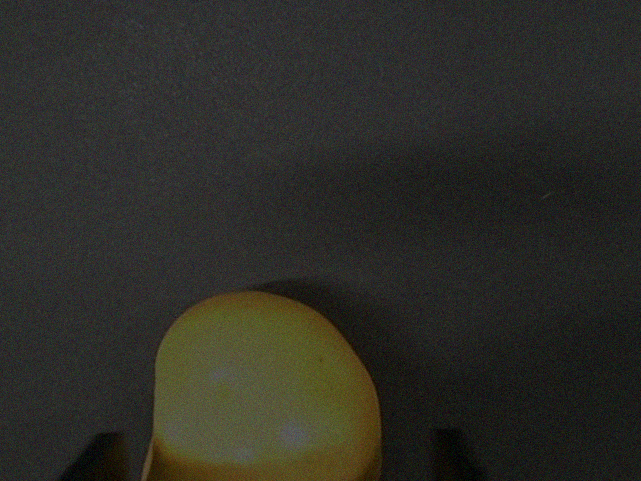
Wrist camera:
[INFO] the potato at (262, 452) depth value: 126 mm
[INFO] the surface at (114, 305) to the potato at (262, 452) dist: 70 mm
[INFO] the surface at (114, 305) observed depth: 171 mm
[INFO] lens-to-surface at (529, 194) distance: 157 mm
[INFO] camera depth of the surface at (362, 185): 159 mm
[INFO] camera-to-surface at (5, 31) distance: 160 mm
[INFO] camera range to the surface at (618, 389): 163 mm
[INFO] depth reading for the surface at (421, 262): 162 mm
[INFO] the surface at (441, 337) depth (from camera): 165 mm
